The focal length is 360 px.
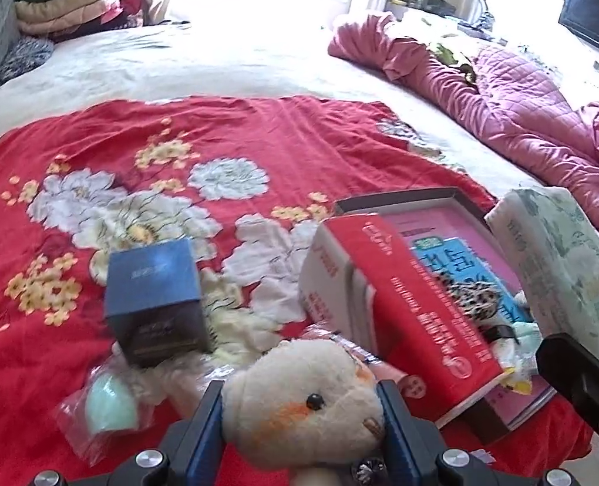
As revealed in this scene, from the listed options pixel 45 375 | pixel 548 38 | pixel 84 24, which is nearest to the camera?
pixel 45 375

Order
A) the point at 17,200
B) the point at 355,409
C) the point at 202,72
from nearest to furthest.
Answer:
the point at 355,409
the point at 17,200
the point at 202,72

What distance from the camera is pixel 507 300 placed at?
386mm

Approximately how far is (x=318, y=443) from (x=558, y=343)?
8.8 centimetres

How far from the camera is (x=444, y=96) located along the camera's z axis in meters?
0.912

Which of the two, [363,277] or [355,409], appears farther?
[363,277]

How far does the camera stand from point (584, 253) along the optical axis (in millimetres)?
112

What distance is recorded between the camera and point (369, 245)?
0.927 ft

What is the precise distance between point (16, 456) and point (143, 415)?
12.0 centimetres

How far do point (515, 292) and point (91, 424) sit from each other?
47.3cm

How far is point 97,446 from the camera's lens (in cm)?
18.5

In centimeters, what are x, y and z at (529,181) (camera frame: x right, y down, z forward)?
(52.8, -16.3, 71.0)

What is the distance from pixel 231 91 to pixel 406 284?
674mm

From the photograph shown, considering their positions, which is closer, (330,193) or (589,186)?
(330,193)

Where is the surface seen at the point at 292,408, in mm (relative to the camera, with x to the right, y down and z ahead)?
(-2, 46, 94)

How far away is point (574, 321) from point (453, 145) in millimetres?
746

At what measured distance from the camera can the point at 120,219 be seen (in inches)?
15.56

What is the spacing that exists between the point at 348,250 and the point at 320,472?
195 mm

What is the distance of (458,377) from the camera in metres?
0.203

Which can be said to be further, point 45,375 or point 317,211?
point 317,211

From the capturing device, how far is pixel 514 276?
1.392ft

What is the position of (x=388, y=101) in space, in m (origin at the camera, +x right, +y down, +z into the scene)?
(0.230, -0.382, 0.887)

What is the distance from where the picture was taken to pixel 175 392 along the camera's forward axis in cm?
23.2
